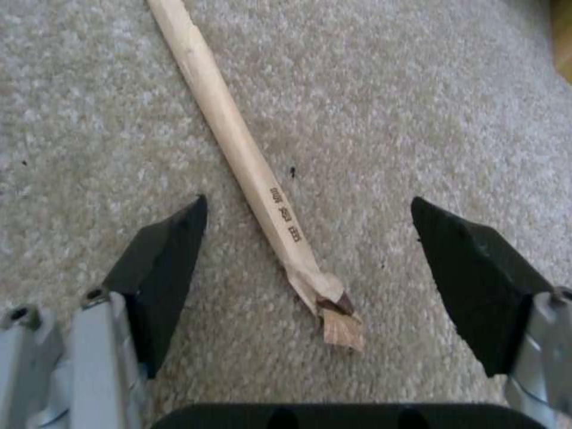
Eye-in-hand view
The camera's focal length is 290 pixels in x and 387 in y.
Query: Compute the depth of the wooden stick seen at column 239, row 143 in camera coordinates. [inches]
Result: 5.1 in.
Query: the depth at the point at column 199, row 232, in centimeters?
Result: 11.6 cm.
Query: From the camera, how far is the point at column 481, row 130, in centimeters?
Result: 23.2 cm.
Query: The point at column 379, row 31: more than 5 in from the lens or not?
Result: Yes.
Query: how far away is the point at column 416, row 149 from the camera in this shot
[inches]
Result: 7.6 in.
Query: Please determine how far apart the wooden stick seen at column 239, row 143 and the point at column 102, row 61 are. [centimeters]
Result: 7.4 cm.
